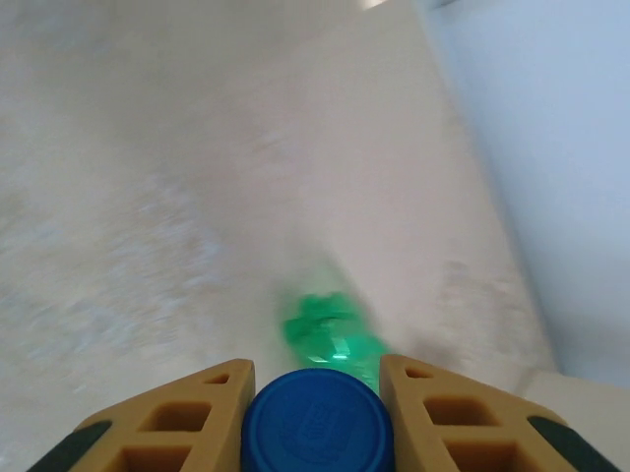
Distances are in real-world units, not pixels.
<question>Point <305, 276> from point <524, 105>, distance?</question>
<answer>around 42.3 cm</answer>
<question>Going by depth from the camera, is point <284, 79> the nearer one relative to the blue-capped bottle at <317, 431>?</question>
<answer>no</answer>
<question>How far is point <293, 143> from where the picture was taken?</question>
<answer>around 30.7 cm</answer>
<question>Less than 10 cm between the lens and point <70, 231>?</question>
<answer>no</answer>
<question>In this picture, how far from the camera is point <117, 333>?</question>
<answer>around 22.7 cm</answer>
<question>What's the depth to point <145, 272>?</question>
<answer>around 23.6 cm</answer>
<question>Tell me the distance from the viewpoint to point <305, 276>.</question>
<answer>around 31.9 cm</answer>
